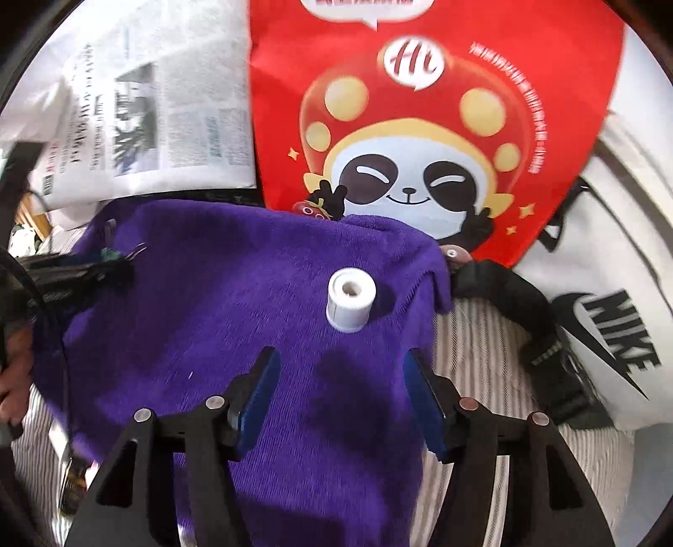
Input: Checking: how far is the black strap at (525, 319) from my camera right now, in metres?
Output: Looks like 0.176 metres.
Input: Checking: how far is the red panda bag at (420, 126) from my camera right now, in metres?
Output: Looks like 0.125 metres.
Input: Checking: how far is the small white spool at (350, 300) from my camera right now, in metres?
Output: Looks like 0.150 metres.
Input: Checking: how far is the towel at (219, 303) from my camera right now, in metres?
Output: Looks like 0.174 metres.
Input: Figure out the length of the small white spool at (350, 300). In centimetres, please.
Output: Approximately 4.2 centimetres.
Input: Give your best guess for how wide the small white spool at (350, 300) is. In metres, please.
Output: I'd say 0.027 metres.
